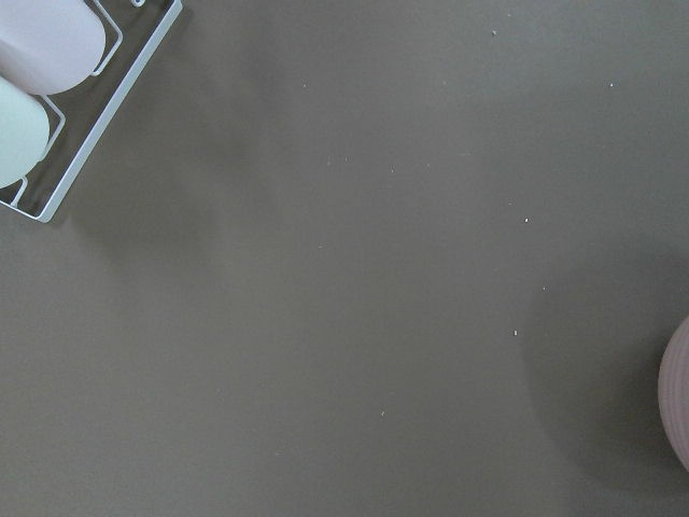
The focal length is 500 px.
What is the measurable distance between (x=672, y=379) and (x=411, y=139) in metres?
0.275

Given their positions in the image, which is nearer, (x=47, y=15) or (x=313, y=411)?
(x=47, y=15)

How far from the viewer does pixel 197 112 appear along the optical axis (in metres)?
0.431

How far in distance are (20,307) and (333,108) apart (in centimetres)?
30.5

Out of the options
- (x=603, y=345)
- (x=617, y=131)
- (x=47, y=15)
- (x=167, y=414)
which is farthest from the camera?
(x=617, y=131)

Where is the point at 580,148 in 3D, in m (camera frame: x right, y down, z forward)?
(0.210, -0.101, 0.447)

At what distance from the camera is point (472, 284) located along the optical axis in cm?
42.3

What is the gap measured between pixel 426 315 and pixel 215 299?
0.174 metres

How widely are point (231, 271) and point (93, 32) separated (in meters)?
0.197

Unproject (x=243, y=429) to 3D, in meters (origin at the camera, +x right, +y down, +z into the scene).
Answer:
(-0.080, 0.133, 0.396)

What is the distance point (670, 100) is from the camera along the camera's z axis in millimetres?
458

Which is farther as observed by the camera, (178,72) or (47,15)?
(178,72)

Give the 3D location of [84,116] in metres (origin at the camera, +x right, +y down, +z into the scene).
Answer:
(-0.221, -0.123, 0.423)

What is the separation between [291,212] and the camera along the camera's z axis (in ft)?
1.390

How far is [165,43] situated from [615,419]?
50.0cm

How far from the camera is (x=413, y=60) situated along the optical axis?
1.476 ft

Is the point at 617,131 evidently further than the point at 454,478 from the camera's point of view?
Yes

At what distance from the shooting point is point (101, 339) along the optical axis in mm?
400

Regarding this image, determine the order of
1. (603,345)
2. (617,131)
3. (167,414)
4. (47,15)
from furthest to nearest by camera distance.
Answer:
(617,131)
(603,345)
(167,414)
(47,15)

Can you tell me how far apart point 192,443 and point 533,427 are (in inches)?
10.80

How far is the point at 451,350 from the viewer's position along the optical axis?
16.31 inches

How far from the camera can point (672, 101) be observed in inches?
18.05

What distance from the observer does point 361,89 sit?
1.453 ft
